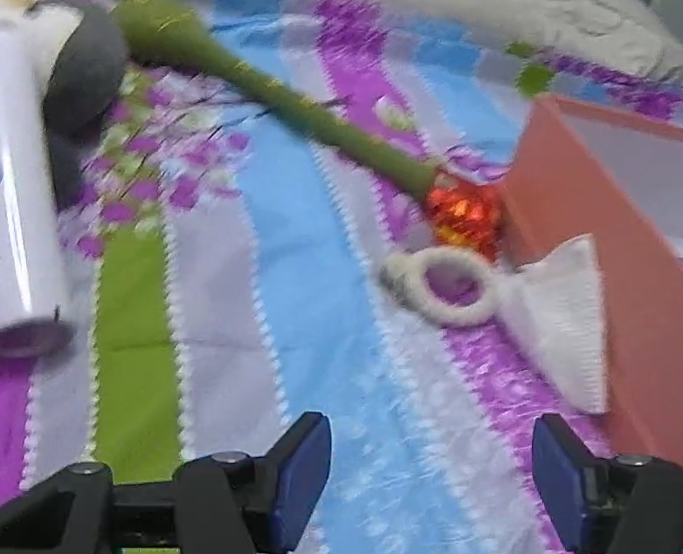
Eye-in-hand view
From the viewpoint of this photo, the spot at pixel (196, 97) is 570 mm away.
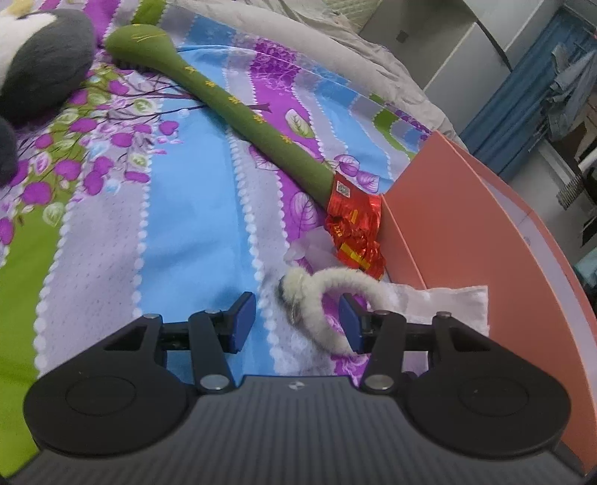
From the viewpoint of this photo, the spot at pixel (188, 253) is 161 mm away.
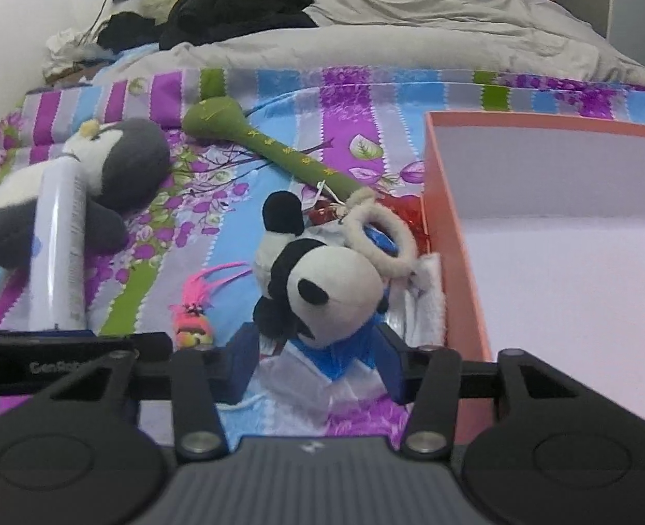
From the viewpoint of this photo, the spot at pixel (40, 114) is 636 mm away.
